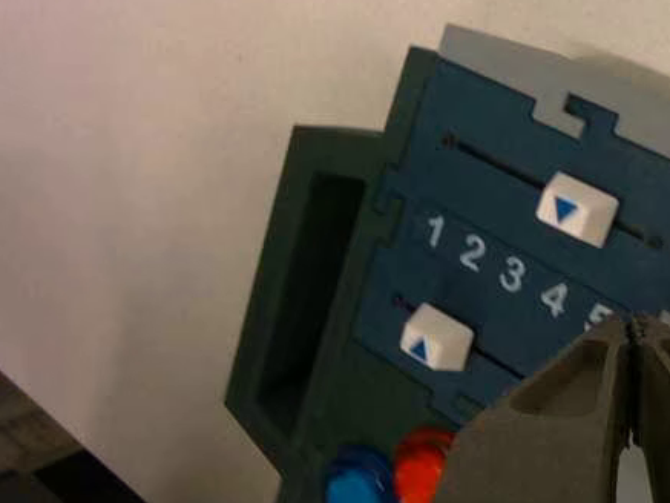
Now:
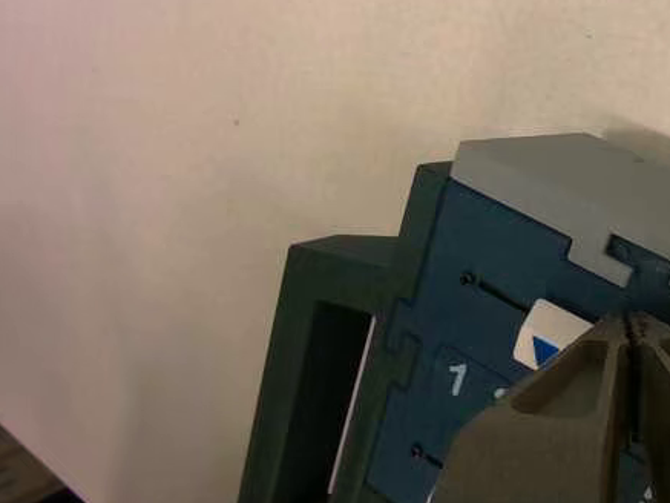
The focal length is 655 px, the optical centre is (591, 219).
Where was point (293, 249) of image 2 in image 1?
[295, 131]
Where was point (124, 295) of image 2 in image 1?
[121, 225]
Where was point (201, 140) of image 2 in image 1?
[205, 74]
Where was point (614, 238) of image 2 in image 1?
[571, 97]
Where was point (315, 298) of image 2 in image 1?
[313, 168]
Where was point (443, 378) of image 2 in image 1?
[423, 231]
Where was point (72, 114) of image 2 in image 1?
[81, 53]
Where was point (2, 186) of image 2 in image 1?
[6, 124]
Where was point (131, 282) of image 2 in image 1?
[128, 213]
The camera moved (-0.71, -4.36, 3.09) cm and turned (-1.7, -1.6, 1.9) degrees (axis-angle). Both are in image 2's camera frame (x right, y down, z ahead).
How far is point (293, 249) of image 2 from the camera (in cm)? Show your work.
Same point in image 1: (295, 131)
Lens distortion: small
Without the rotation = (295, 131) rotated by (1.7, 1.6, -1.9) degrees = (313, 122)
Disparity in y = 122 - 249 = -127 px
Pixels from centre = 122 - 219 = -97 px
Depth = (focal length * move down - pixels from centre * move ahead) / disparity = (655 * (-4.36) - (-97) * 3.09) / (-127) = (-2855.8 - (-299.73)) / (-127) = -2556.07 / (-127) = 20.1 cm
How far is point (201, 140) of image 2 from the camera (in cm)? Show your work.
Same point in image 1: (205, 74)
Lens distortion: small
Without the rotation = (205, 74) rotated by (1.7, 1.6, -1.9) degrees = (222, 68)
Disparity in y = 68 - 140 = -72 px
Pixels from centre = 68 - 219 = -151 px
Depth = (focal length * move down - pixels from centre * move ahead) / disparity = (655 * (-4.36) - (-151) * 3.09) / (-72) = (-2855.8 - (-466.59)) / (-72) = -2389.21 / (-72) = 33.2 cm
